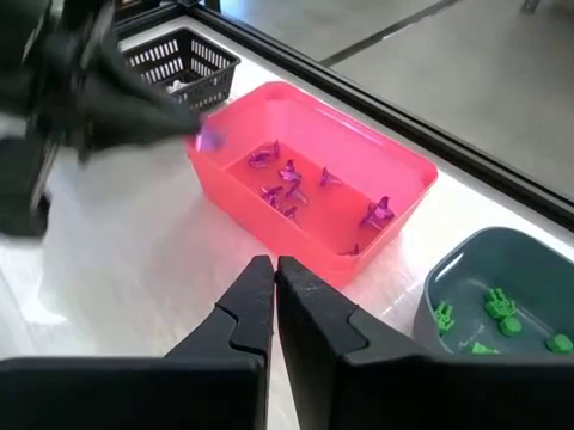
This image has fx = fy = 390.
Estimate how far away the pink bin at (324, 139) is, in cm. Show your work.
Actual size ~ 13.7 cm
Opposite edges: (264, 242), (340, 112)
Size in pixels = sqrt((340 - 264)**2 + (242 - 112)**2) = 151 px
Distance = focal length * actual size / size in pixels = 390 * 13.7 / 151 = 35.4 cm
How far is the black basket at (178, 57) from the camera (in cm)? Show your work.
Actual size ~ 11.9 cm
Opposite edges: (143, 43), (228, 92)
Size in pixels = sqrt((228 - 143)**2 + (92 - 43)**2) = 98 px
Distance = focal length * actual size / size in pixels = 390 * 11.9 / 98 = 47.4 cm
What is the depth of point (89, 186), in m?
0.391
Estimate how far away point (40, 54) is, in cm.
20.9
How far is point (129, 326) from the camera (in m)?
0.297
